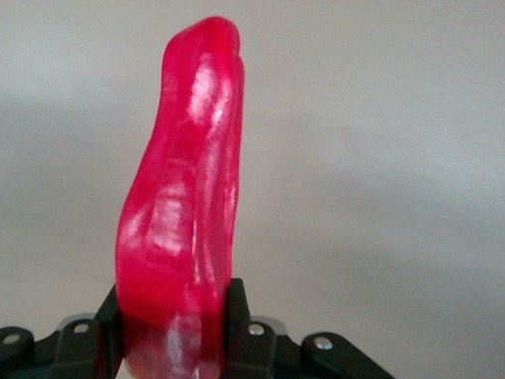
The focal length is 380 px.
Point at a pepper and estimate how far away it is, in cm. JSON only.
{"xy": [176, 221], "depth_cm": 11.6}
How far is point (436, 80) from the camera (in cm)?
30.6
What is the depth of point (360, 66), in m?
0.31
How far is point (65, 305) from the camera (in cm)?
34.6
